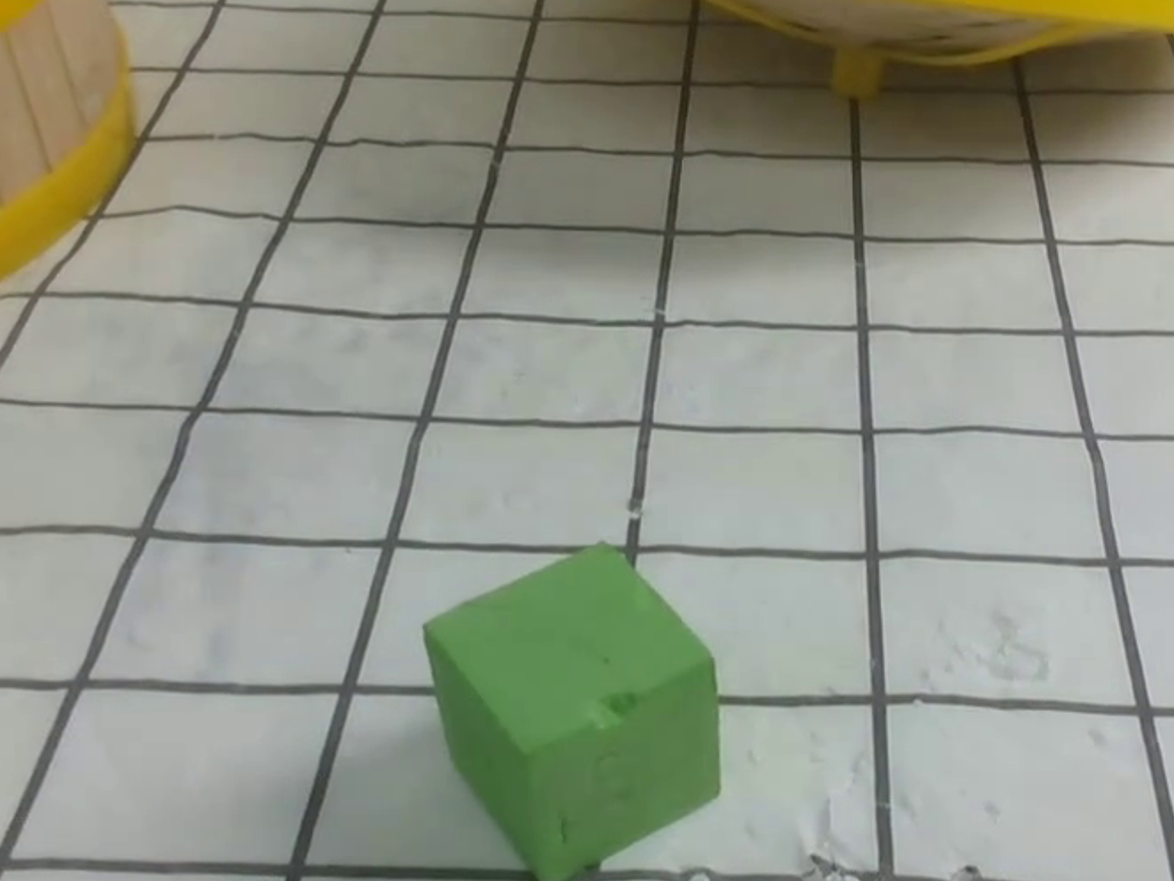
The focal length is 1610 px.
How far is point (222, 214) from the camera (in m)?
0.409
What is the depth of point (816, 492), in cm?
33.3
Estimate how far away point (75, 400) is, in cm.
35.3
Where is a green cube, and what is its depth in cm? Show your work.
Position in the image: (572, 663)
Opposite edges: (513, 583), (650, 832)
Span in pixels = sqrt((650 - 513)^2 + (832 - 583)^2) = 284 px
Real span: about 4.7 cm
Depth = focal length * real span / span in pixels = 1610 * 4.7 / 284 = 26.6 cm
